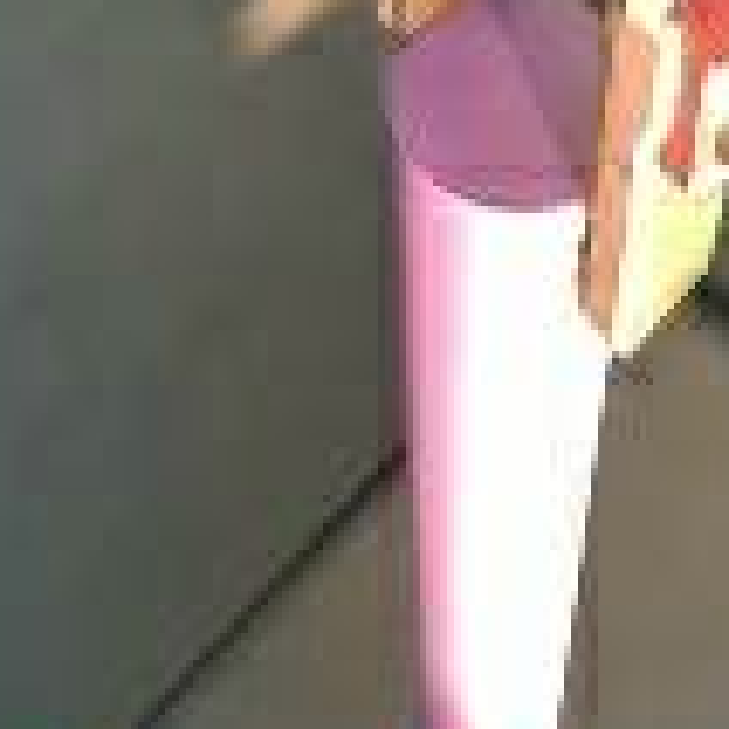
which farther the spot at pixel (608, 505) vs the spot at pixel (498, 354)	the spot at pixel (608, 505)
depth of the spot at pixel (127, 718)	406 mm
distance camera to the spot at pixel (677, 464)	451 mm
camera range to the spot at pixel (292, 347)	439 mm
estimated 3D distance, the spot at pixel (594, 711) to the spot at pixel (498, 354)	282 mm
